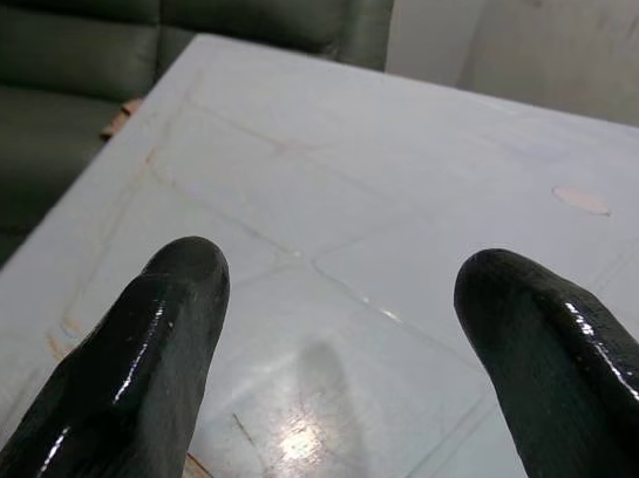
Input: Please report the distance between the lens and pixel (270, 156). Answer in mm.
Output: 361 mm
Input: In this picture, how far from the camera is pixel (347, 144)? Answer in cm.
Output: 42.1 cm
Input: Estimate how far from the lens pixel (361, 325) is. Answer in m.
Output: 0.220 m
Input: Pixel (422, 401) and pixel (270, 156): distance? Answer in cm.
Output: 22.7 cm
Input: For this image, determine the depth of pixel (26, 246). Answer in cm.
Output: 21.5 cm
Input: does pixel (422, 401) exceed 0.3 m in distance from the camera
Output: No
